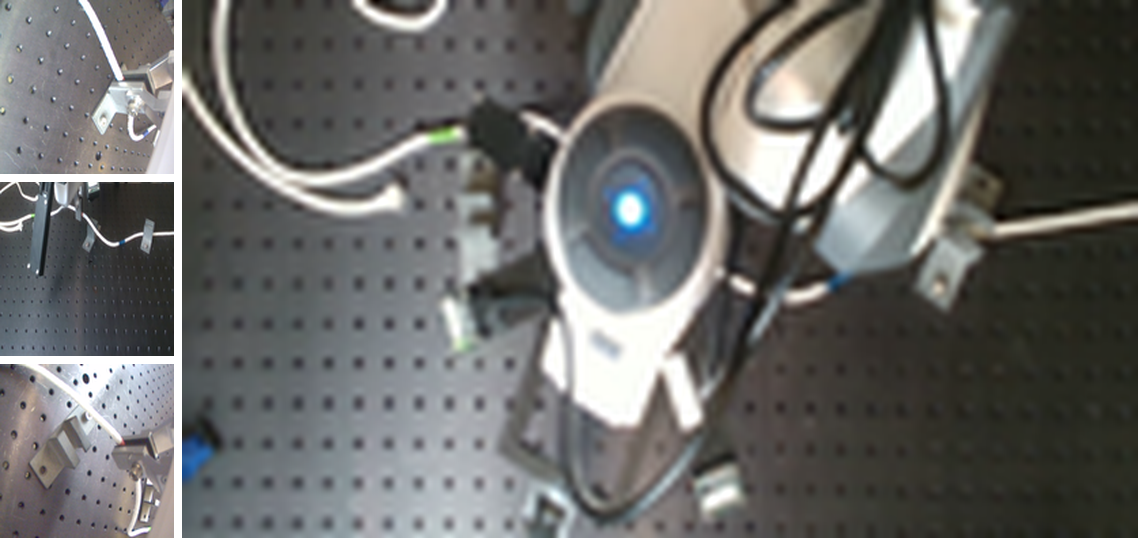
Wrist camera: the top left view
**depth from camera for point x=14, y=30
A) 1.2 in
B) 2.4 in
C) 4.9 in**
C

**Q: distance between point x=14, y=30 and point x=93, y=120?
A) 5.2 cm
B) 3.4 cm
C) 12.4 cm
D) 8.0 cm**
C

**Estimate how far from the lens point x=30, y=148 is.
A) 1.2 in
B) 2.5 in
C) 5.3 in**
C

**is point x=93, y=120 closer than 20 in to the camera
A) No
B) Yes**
B

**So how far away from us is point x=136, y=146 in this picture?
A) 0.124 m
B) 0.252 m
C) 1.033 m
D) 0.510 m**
B

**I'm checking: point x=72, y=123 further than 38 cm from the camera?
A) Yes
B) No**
B

